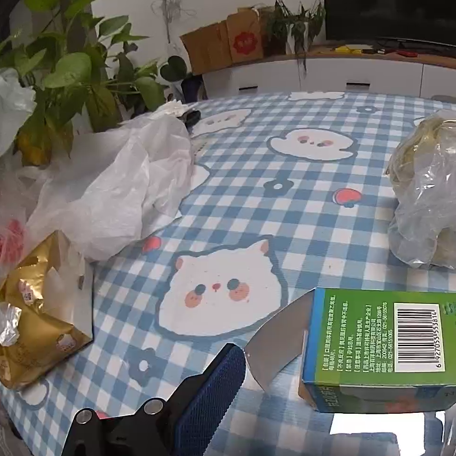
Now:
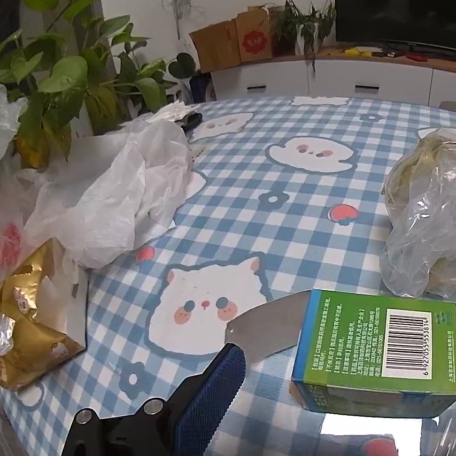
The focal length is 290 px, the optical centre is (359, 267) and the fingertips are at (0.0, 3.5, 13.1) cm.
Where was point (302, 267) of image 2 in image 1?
[311, 247]
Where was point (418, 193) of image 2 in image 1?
[423, 167]
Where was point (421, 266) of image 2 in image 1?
[430, 233]
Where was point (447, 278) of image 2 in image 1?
[452, 251]
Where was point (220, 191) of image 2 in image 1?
[225, 181]
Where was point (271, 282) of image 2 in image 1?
[281, 262]
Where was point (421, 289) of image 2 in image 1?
[430, 257]
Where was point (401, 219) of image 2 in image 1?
[408, 192]
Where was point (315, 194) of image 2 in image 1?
[319, 180]
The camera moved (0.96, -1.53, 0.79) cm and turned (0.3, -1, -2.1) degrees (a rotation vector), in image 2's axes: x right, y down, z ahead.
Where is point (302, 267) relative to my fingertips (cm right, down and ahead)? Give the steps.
In image 1: (311, 247)
Lens distortion: small
Without the rotation = (311, 247) rotated by (-0.3, 1, 2.1) degrees = (317, 247)
Parallax in y = 247 - 267 = -20 px
Pixels from centre = 247 - 267 = -20 px
Depth = (focal length × move down - pixels from centre × move ahead) / parallax = (290 × (-1.53) - (-20) × 0.79) / (-20) = (-443.7 - (-15.8)) / (-20) = -427.9 / (-20) = 21.4 cm
Right of the camera = (x - centre x) × depth / focal length = (302 - 359) × 21.4 / 290 = -4.2 cm
Down from the camera = (y - centre y) × depth / focal length = (267 - 267) × 21.4 / 290 = 0.0 cm
Offset = (right, down, depth) - fingertips = (-4.2, 0.0, 21.4) - (0.0, 3.5, 13.1) = (-4.2, -3.5, 8.3) cm
Between the fingers? no
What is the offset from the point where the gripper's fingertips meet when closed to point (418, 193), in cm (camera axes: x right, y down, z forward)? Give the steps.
In image 1: (423, 167)
Lens distortion: too large to triangulate
Depth ≈ 13.7 cm
Right of the camera ≈ 2.9 cm
Down from the camera ≈ -3.6 cm
Offset = (right, down, depth) - fingertips = (2.9, -3.6, 13.7) - (0.0, 3.5, 13.1) = (2.9, -7.1, 0.6) cm
Between the fingers? no
